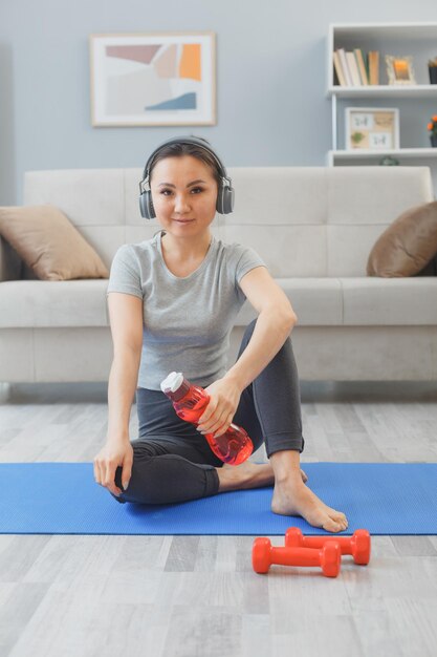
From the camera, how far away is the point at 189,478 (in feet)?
5.89

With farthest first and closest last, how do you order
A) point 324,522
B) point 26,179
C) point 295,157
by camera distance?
point 295,157
point 26,179
point 324,522

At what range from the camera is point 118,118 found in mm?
5312

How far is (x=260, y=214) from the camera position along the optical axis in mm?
3670

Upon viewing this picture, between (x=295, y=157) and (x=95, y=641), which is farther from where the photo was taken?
(x=295, y=157)

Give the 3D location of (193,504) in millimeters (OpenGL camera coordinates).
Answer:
(-51, -359, -1812)

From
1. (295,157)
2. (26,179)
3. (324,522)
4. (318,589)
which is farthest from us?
(295,157)

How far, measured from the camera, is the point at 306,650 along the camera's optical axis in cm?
114

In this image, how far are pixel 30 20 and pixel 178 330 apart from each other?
403 centimetres

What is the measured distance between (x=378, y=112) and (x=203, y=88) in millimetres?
1044

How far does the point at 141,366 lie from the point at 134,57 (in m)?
3.74

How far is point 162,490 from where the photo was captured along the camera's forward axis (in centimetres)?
175

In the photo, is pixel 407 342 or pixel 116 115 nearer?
pixel 407 342

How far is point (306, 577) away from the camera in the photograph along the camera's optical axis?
142 cm

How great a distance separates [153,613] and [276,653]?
0.71 ft

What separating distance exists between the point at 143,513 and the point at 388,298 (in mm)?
1618

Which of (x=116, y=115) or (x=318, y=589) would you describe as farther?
(x=116, y=115)

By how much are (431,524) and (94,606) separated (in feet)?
2.24

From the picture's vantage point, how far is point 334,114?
16.7ft

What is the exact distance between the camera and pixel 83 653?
3.71 feet

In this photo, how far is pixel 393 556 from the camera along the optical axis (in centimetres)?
151

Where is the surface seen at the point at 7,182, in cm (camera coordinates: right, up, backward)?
(-127, 88, -534)

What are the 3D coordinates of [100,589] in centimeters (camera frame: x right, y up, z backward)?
(-18, -40, -137)
